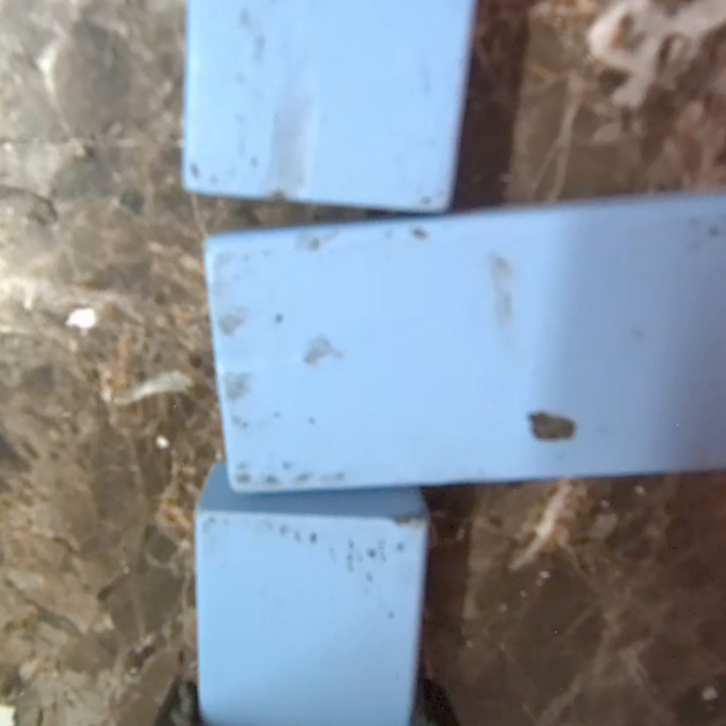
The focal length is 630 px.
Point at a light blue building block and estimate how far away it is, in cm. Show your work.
Location: (313, 564)
Endpoints: (199, 681), (415, 681)
Size in pixels = 415 - 199 = 216 px
Actual size: about 2.8 cm
Depth = focal length * actual size / size in pixels = 630 * 2.8 / 216 = 8.2 cm
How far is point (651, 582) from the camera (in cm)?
9.1
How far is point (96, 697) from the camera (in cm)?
10.1
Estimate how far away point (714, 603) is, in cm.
9.1
